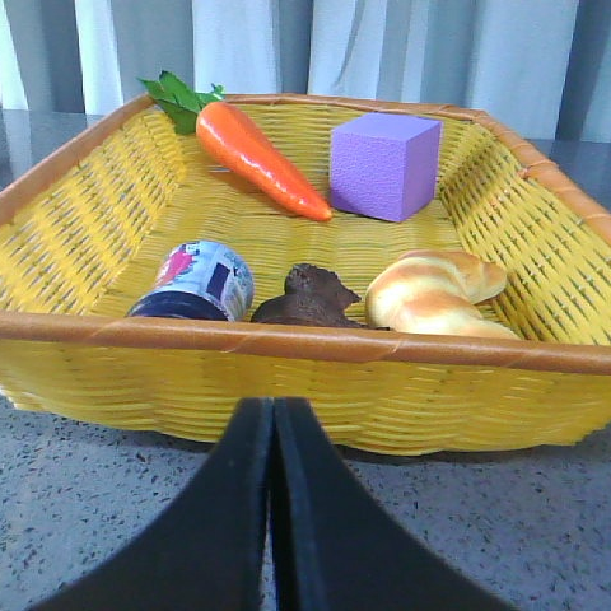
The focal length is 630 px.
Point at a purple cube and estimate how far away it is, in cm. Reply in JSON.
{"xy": [382, 153], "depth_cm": 43.1}
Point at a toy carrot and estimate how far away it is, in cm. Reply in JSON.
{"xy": [229, 134], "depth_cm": 47.1}
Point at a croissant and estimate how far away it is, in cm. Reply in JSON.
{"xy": [427, 293], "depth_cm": 28.6}
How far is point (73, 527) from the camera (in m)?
0.220
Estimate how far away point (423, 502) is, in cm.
23.5
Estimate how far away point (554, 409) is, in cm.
21.8
